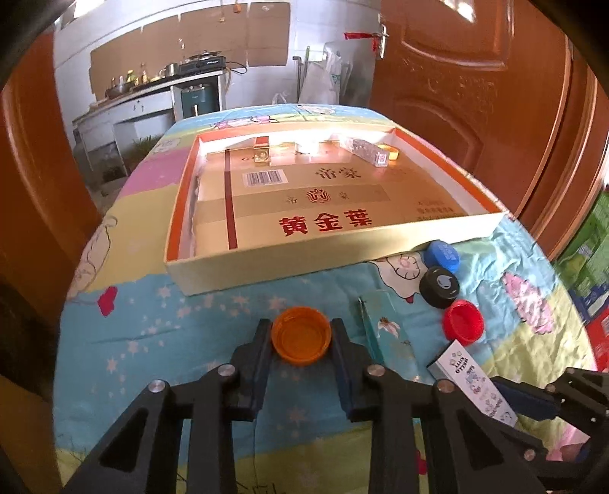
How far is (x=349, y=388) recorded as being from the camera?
0.241 feet

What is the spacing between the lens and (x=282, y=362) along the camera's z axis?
115mm

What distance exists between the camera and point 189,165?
0.194 metres

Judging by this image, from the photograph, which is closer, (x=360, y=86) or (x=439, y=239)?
(x=439, y=239)

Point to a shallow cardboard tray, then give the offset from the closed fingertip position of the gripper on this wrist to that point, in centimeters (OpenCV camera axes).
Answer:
(267, 262), offset (-2.0, -3.6, 0.2)

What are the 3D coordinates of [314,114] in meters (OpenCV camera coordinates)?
(0.026, -0.323, 0.425)

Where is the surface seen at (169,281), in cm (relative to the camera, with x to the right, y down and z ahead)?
(-9.1, 1.0, 14.1)

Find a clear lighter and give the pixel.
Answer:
[367,150]

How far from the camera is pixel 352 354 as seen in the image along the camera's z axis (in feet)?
0.296

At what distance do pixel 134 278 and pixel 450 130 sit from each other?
2.706 feet

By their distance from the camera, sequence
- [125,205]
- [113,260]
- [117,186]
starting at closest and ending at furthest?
1. [113,260]
2. [125,205]
3. [117,186]

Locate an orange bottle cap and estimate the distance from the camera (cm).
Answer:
(302, 336), 11.7 cm

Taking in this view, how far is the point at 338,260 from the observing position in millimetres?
150

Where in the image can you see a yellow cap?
[392, 150]

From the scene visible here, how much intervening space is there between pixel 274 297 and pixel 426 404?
0.102 m

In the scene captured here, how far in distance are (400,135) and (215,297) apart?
0.344m

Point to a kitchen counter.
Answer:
(151, 90)

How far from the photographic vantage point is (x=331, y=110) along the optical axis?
0.479 m

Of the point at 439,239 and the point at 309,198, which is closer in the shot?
the point at 439,239

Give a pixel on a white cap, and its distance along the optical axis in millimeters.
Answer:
(306, 146), 264 millimeters

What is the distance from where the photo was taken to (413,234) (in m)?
0.151

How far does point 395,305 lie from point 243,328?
0.094 metres

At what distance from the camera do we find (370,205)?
0.662ft
